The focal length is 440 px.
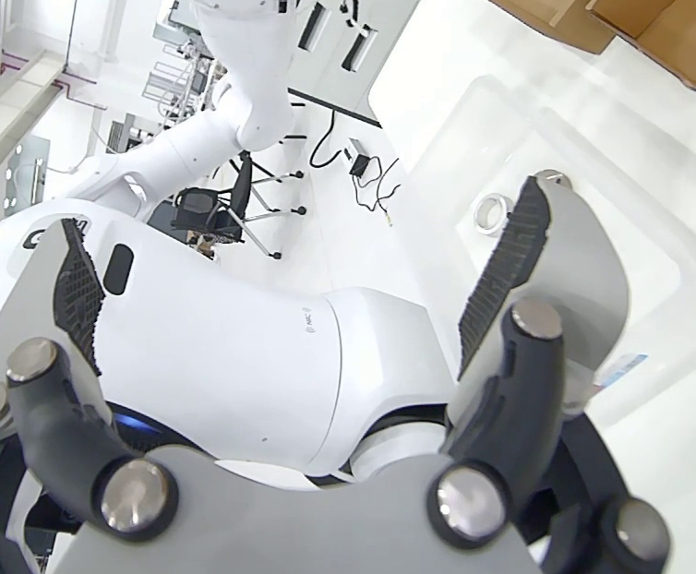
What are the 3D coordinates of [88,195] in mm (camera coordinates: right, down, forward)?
(-361, -119, 566)

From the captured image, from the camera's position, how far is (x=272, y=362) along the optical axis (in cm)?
49.8

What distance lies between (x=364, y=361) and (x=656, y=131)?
1.217 ft

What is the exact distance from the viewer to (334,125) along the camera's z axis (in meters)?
3.40

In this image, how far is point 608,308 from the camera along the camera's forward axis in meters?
0.08

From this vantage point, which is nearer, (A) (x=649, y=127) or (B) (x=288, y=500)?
(B) (x=288, y=500)

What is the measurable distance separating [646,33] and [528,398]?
0.47 meters

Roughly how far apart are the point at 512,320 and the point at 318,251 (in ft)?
10.36

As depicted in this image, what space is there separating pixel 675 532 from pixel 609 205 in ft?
0.81

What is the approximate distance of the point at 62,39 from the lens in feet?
16.94

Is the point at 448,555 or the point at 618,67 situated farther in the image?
the point at 618,67

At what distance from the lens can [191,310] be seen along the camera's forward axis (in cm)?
47.4

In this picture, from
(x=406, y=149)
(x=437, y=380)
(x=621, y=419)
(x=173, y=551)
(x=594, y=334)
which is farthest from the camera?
(x=406, y=149)

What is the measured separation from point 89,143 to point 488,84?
6559 mm

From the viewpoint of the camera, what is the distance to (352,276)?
105.07 inches

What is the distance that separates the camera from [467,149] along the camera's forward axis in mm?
551

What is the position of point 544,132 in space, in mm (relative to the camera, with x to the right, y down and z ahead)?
(208, -163, 469)

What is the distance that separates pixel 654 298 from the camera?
1.193 ft

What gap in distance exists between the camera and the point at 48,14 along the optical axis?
4912 millimetres

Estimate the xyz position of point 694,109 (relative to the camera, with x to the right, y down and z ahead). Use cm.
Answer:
(28.0, -13.9, 34.8)

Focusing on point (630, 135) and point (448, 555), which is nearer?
point (448, 555)

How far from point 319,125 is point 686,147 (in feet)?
11.81

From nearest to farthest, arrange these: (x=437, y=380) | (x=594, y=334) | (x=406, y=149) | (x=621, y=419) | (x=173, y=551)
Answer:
(x=173, y=551) → (x=594, y=334) → (x=621, y=419) → (x=437, y=380) → (x=406, y=149)
